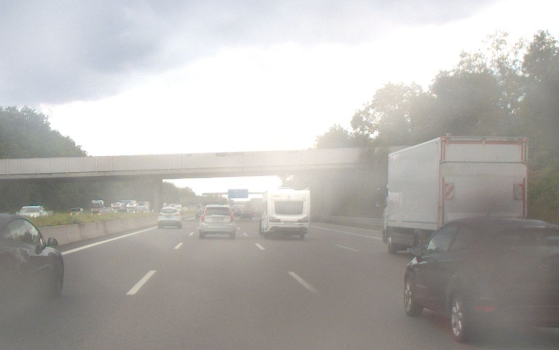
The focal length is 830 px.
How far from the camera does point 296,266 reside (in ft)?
73.8

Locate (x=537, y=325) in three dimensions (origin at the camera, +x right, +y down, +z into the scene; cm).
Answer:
(256, 143, 838)

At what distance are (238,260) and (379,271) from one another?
5495 millimetres

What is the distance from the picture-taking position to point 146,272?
19566mm

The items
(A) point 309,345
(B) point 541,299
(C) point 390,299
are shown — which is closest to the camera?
(B) point 541,299

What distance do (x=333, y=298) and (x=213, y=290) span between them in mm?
2475

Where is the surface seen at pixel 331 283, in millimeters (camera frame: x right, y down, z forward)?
(1076, 2159, 17387)

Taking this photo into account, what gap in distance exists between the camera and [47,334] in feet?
32.7

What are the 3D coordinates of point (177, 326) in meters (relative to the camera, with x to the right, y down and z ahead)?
(-1.34, 1.89, 10.80)

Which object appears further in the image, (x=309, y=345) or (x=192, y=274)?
(x=192, y=274)

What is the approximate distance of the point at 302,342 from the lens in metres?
9.51

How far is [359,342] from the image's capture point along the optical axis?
31.7 feet

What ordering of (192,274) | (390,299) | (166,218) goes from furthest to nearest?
(166,218), (192,274), (390,299)

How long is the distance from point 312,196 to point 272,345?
33.8 meters

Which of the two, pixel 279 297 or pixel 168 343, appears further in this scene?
pixel 279 297

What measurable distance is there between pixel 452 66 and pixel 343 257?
6.92 m

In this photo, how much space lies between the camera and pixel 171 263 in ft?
75.5

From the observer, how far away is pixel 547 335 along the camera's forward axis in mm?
8394

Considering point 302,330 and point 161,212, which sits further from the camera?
point 161,212

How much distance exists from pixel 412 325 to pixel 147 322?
11.6 ft

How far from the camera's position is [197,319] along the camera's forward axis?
37.2 ft

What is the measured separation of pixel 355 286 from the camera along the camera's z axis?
54.7 ft

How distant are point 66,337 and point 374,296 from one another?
6620mm
